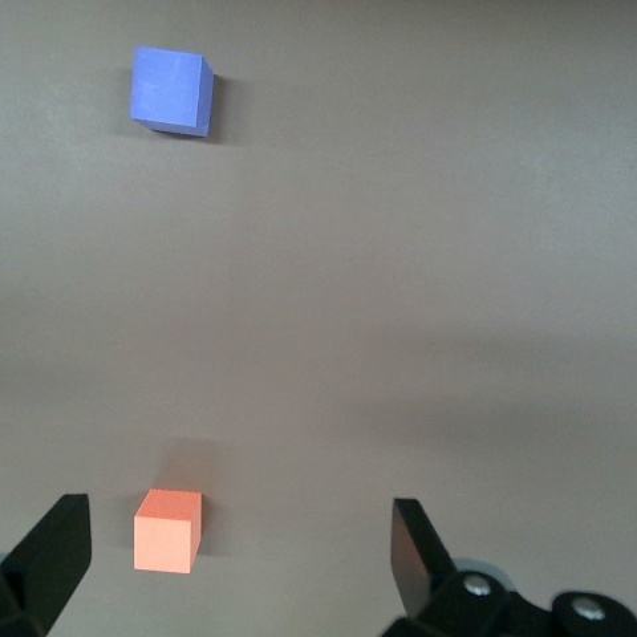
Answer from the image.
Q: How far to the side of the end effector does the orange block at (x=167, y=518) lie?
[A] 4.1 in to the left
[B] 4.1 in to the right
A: [A] 4.1 in to the left
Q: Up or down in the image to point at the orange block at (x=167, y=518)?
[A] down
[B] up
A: [A] down
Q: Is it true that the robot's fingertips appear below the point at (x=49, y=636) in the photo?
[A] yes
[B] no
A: [B] no
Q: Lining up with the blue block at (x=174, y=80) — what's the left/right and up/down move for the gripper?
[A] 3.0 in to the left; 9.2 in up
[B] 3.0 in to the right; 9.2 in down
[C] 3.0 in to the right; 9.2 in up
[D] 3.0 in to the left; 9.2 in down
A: [A] 3.0 in to the left; 9.2 in up
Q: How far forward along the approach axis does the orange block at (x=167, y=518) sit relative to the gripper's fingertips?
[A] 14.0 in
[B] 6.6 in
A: [A] 14.0 in
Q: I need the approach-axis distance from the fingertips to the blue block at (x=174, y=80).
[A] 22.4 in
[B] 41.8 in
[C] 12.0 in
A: [C] 12.0 in
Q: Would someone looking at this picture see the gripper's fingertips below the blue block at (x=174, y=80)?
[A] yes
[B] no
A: [A] yes
